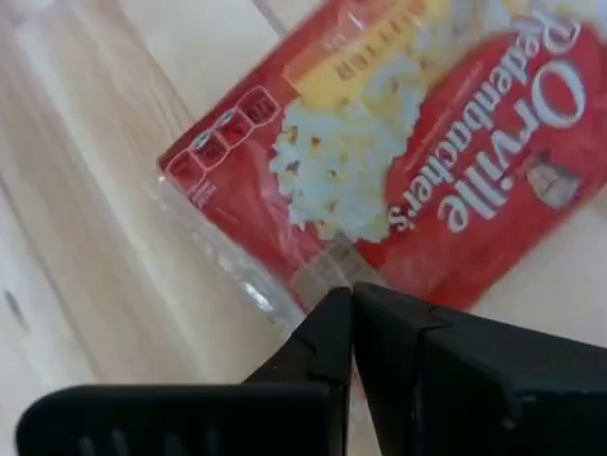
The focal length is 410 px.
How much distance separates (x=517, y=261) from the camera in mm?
119

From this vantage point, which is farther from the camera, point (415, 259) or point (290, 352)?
point (415, 259)

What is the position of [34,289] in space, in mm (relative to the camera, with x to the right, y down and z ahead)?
(-110, 25, 167)

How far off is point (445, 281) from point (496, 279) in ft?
0.049

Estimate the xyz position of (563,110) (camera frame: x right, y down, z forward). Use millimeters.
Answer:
(77, -35, 120)

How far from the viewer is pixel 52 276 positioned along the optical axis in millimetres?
167

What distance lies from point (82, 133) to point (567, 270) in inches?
7.38

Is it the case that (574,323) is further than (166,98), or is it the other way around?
(166,98)

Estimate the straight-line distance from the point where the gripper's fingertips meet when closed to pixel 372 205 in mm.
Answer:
33

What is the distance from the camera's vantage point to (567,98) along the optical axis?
0.120m

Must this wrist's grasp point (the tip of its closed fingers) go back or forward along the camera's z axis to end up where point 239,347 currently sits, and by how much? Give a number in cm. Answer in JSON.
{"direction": "forward", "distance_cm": 3.3}

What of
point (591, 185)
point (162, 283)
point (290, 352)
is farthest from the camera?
point (162, 283)

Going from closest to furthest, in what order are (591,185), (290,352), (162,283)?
1. (290,352)
2. (591,185)
3. (162,283)

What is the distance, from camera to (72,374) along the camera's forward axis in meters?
0.154

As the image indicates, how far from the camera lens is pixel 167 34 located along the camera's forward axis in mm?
172

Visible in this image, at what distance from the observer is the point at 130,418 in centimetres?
3.6

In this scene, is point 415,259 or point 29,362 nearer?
point 415,259

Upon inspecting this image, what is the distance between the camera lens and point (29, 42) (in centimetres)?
17.8

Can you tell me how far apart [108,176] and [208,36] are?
0.233ft

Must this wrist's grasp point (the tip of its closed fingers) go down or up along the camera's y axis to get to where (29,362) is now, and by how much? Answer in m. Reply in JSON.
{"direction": "down", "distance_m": 0.032}

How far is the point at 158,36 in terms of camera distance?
0.566 ft

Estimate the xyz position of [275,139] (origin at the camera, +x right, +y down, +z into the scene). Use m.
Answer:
(-0.009, -0.028, 0.132)

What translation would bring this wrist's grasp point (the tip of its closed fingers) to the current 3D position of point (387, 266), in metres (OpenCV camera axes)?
(0.013, -0.009, 0.013)

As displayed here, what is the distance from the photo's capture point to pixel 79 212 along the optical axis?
0.169 m

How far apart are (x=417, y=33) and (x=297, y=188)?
6.2 cm

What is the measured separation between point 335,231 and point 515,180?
0.181 feet

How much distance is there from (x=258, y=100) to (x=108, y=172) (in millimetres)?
76
